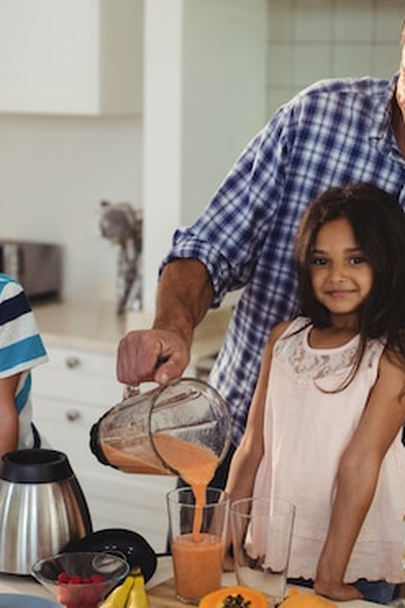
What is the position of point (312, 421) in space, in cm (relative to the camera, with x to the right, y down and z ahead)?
(18, 19, 214)

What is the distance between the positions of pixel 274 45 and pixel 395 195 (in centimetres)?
176

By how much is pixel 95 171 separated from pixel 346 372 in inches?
94.5

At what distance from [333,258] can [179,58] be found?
1.54 metres

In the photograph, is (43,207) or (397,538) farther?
(43,207)

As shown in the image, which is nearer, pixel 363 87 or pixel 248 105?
pixel 363 87

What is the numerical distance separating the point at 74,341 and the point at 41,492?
1.89 m

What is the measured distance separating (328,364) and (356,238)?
211 millimetres

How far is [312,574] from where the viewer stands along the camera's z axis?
208 cm

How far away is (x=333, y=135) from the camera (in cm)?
230

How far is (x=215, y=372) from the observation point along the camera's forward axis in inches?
99.3

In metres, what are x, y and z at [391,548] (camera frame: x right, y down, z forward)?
(0.30, 0.39, 2.09)

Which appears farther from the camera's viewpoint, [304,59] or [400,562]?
[304,59]

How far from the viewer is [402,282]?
216 centimetres

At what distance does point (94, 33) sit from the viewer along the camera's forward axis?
386 cm

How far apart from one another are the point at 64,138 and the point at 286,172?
223 centimetres

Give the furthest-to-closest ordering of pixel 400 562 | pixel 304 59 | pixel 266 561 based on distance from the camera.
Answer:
1. pixel 304 59
2. pixel 400 562
3. pixel 266 561

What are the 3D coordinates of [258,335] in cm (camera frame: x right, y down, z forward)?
(10, 6, 239)

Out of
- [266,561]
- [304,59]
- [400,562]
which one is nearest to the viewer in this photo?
[266,561]

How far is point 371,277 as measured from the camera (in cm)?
215

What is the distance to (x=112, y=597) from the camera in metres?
1.67

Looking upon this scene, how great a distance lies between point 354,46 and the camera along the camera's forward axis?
3.76 meters

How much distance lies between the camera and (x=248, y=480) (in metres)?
2.19
